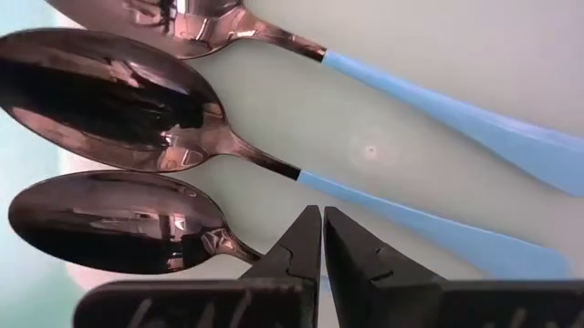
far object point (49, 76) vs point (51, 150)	Point (51, 150)
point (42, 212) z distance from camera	9.3 centimeters
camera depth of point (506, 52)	10.0 centimeters
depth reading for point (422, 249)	11.7 centimeters
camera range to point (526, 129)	10.5 centimeters
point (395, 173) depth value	10.9 centimeters
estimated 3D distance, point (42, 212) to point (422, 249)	13.4 centimeters
